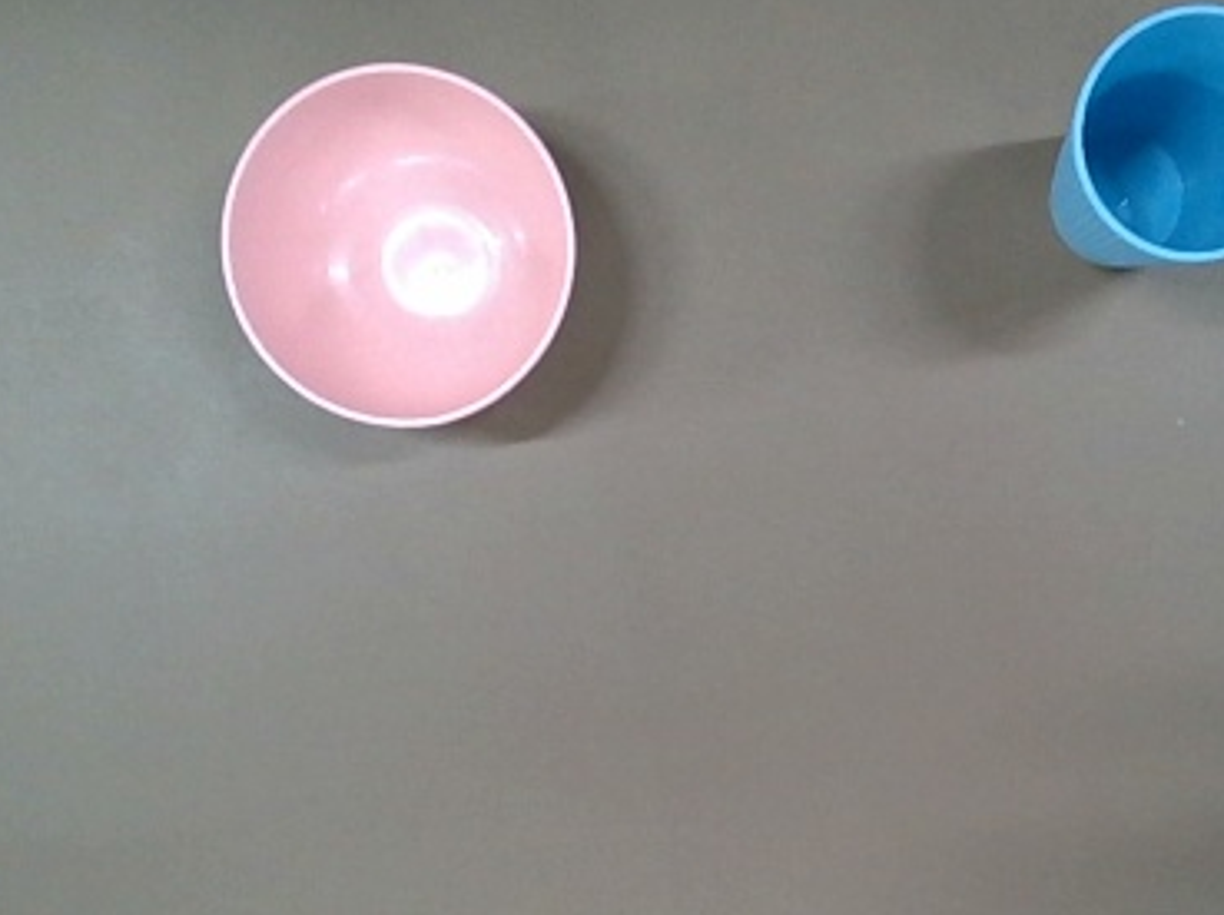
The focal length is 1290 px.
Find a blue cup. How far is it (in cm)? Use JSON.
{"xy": [1192, 154], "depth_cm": 50.6}
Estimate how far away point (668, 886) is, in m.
0.563
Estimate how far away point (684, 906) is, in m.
0.563
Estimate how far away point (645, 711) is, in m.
0.555
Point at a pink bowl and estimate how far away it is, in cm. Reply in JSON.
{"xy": [396, 213], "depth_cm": 52.4}
